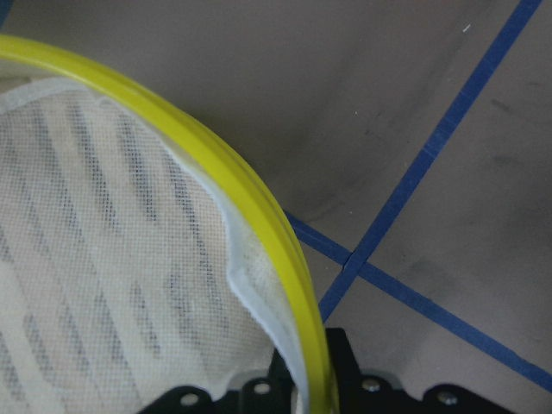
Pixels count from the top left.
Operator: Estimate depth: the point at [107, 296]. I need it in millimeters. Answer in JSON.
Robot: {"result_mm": 167}
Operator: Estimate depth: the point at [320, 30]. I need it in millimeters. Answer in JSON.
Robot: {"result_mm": 217}
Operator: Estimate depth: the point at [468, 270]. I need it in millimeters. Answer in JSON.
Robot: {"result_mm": 237}
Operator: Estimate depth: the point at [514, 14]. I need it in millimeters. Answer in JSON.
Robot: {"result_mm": 215}
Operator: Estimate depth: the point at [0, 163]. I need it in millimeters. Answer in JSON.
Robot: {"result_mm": 157}
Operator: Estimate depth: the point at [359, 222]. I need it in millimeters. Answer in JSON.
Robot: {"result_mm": 233}
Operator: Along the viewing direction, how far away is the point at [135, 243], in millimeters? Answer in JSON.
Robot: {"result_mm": 163}
